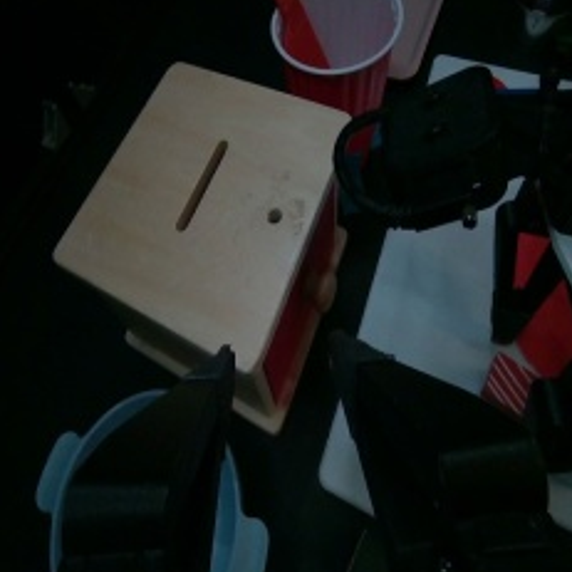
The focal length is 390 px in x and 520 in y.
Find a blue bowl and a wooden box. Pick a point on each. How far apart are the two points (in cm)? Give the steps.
Blue bowl: pixel (58, 474), depth ≈ 25.7 cm
Wooden box: pixel (206, 211), depth ≈ 24.6 cm
Difference across the image ≈ 16.5 cm
Depth difference = 25.7 - 24.6 = 1.1 cm
Distance = √(difference across the image² + depth difference²) = √(16.5² + 1.1²) = 16.5 cm
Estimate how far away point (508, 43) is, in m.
0.412
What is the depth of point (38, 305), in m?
0.383
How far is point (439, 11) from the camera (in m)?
0.446
